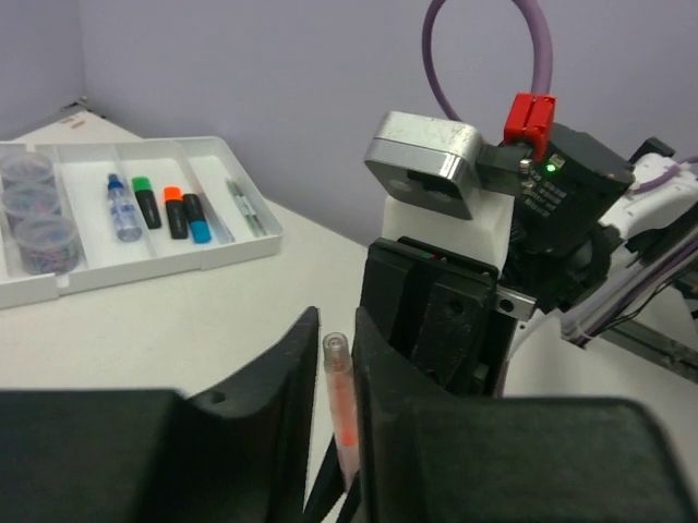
**Work out whether the white plastic tray at <217, 253> or pixel <139, 172> is the more distant one.
A. the white plastic tray at <217, 253> B. pixel <139, 172>**
B.

**Need depth of pixel <305, 240> from the camera.
A. 22.0 centimeters B. 48.9 centimeters C. 32.8 centimeters D. 72.8 centimeters**
D.

**Which would the camera see as farther away: pixel <149, 283> or pixel <144, 117>?
A. pixel <144, 117> B. pixel <149, 283>**
A.

**how far away is pixel <215, 71> from the camera in this shot
A. 70.7 centimeters B. 9.9 centimeters C. 19.1 centimeters D. 36.7 centimeters**
A.

**Please tell me the depth of pixel <272, 116> as seen from the camera.
A. 138.0 centimeters B. 72.3 centimeters**
B.

**Pixel <575, 365> — depth?
A. 303.9 centimeters B. 148.7 centimeters C. 72.8 centimeters**
C.

